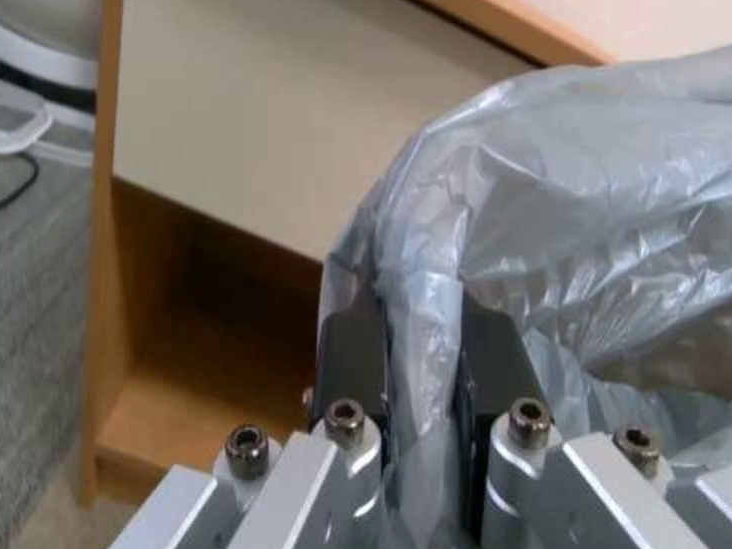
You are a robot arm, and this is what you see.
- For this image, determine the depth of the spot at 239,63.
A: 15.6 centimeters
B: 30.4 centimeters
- B
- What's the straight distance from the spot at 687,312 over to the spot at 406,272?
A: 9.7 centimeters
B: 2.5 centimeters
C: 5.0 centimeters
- A
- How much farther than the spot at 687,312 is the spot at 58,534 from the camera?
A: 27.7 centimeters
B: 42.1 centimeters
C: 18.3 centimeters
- A
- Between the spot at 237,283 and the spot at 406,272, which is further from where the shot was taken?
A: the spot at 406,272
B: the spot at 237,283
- B
